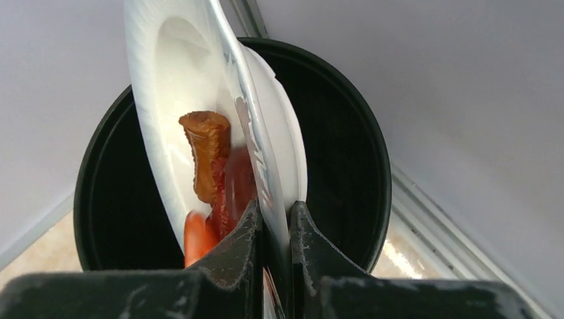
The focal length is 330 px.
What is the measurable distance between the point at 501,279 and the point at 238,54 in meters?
0.495

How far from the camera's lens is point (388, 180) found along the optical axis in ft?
0.714

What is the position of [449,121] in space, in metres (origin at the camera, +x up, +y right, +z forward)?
(0.036, 0.159, 0.309)

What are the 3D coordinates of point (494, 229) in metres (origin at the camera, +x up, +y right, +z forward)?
(-0.086, 0.261, 0.394)

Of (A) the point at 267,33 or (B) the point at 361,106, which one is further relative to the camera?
(A) the point at 267,33

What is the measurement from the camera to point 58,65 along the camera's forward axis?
414 millimetres

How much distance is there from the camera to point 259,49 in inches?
10.35

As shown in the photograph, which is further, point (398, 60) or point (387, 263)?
point (387, 263)

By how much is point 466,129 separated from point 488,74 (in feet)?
0.252

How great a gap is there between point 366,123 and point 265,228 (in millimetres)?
150

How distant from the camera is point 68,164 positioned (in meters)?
0.539

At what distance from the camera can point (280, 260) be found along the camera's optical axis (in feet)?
0.359

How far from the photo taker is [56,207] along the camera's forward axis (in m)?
0.580

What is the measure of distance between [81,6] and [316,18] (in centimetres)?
27.3

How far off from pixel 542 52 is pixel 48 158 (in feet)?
1.974

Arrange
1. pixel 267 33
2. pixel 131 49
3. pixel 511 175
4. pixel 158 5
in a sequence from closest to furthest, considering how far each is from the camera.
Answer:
pixel 158 5
pixel 131 49
pixel 511 175
pixel 267 33

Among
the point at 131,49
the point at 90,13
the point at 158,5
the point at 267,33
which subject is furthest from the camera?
the point at 267,33

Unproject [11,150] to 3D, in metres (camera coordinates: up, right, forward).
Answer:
(0.012, -0.371, 0.456)

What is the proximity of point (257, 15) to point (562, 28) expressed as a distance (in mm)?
443

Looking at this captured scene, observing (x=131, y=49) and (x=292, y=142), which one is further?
(x=131, y=49)

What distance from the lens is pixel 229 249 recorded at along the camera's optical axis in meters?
0.090

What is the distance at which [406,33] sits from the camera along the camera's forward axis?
27.1 cm

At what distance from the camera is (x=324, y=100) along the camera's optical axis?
0.883 ft
